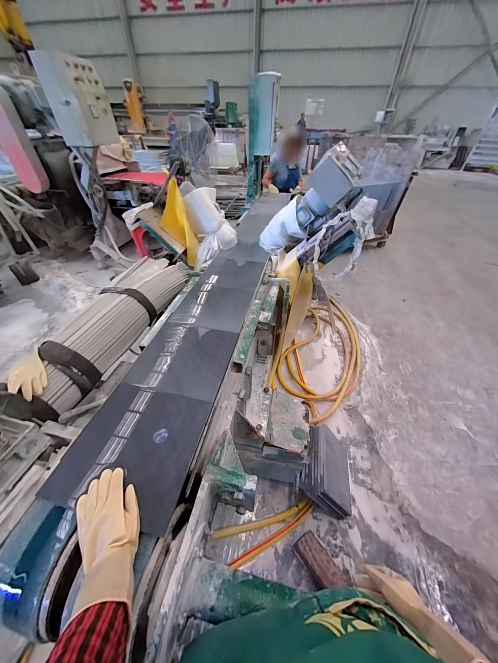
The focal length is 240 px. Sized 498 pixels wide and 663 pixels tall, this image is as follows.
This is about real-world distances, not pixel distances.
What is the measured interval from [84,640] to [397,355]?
7.174 ft

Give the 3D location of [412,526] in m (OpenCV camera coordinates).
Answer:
(0.756, 0.903, 1.098)

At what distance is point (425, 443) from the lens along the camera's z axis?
1.415 metres

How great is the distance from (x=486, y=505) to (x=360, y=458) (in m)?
0.605

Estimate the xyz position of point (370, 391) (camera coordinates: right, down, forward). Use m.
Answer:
(0.849, 0.422, 1.658)

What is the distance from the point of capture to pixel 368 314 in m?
2.257

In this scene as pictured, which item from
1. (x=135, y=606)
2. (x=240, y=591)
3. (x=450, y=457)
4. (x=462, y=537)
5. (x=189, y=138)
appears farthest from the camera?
(x=189, y=138)

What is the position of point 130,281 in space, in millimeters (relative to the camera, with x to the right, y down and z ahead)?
(-605, -258, 1217)

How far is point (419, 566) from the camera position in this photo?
99.6cm

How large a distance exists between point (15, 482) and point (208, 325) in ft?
2.173

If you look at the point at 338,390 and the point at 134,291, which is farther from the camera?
the point at 338,390

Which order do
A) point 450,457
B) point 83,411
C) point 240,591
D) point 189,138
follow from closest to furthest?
point 240,591 < point 83,411 < point 450,457 < point 189,138

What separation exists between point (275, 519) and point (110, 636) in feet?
3.266

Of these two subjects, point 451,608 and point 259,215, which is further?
point 259,215

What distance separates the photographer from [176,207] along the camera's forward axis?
4.514 feet

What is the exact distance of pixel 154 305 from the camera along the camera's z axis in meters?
1.167

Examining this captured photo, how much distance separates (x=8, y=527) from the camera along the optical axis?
1.653ft

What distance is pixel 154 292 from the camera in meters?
1.168

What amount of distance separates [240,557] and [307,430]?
58.8 centimetres

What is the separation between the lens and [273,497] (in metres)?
1.147

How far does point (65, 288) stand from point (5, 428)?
2.050 metres

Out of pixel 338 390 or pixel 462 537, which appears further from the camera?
pixel 338 390

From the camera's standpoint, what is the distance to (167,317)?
38.95 inches
